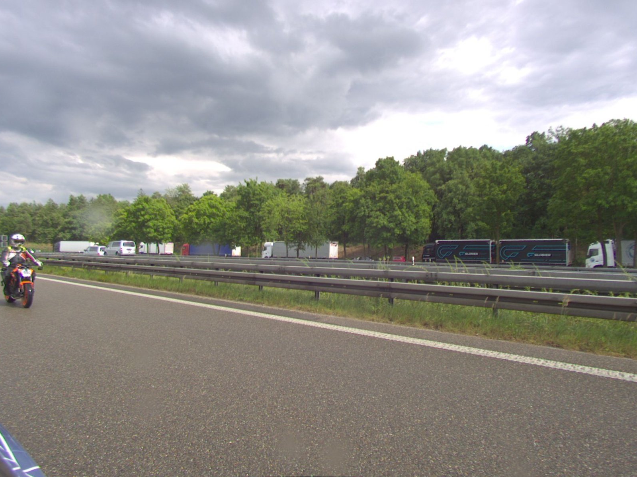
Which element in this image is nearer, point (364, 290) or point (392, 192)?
point (364, 290)

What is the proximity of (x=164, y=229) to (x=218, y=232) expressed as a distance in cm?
1634

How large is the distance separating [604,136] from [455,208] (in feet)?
101

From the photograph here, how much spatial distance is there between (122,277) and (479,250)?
47903mm

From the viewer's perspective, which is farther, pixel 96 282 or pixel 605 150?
pixel 605 150

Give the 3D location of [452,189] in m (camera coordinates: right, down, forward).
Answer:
(20.71, -7.35, 61.82)

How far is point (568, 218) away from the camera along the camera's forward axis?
35826 mm

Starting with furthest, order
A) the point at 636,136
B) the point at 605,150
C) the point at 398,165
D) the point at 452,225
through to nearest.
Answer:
1. the point at 452,225
2. the point at 398,165
3. the point at 605,150
4. the point at 636,136

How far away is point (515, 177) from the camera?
1443 inches

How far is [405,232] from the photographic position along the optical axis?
135ft

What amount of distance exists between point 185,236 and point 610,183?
53.9 meters

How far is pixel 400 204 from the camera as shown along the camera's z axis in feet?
131

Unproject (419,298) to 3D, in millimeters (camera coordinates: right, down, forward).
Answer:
(1851, 1070, 7309)

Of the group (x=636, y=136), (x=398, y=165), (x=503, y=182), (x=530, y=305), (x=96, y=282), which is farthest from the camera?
(x=398, y=165)

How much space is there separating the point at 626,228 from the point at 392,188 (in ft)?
64.0

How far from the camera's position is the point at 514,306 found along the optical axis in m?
6.24

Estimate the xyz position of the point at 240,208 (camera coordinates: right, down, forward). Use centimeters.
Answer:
(-1126, -418, 5692)

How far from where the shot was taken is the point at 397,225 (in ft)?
131

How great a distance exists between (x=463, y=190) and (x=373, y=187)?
76.1 feet

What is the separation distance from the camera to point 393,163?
44127 mm

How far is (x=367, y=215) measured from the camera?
40.3 metres

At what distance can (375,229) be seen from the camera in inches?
1568

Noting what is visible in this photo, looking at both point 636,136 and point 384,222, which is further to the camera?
point 384,222
